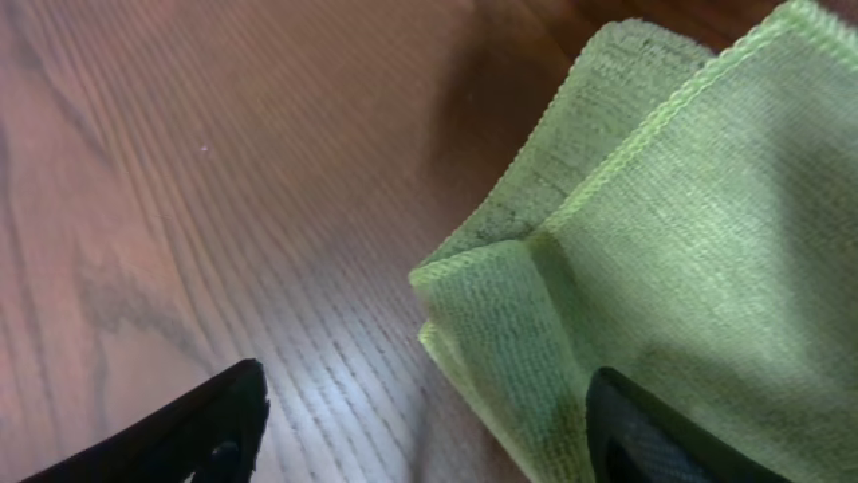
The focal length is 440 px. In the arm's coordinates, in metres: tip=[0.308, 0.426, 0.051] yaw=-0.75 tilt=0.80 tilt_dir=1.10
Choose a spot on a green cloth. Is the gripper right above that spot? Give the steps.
Green cloth: at (650, 256)
Where the gripper would land: (471, 396)
Gap right in the picture ≈ 0.054 m
Gap up in the picture ≈ 0.033 m
Picture right, in the arm's axes = (cos(yaw), sin(yaw)) = (cos(-0.75), sin(-0.75)) = (0.732, -0.682)
Picture up, in the arm's axes = (-sin(yaw), cos(yaw)) = (0.682, 0.732)
Move = gap right × picture right + gap up × picture up = 0.054 × (0.732, -0.682) + 0.033 × (0.682, 0.732) = (0.062, -0.013) m
New position = tip + move = (0.308, 0.426) + (0.062, -0.013) = (0.370, 0.413) m
Length of the move = √(0.062² + (-0.013)²) = 0.063 m
Lined up (within 0.02 m)? 0.063 ≥ 0.02, so no
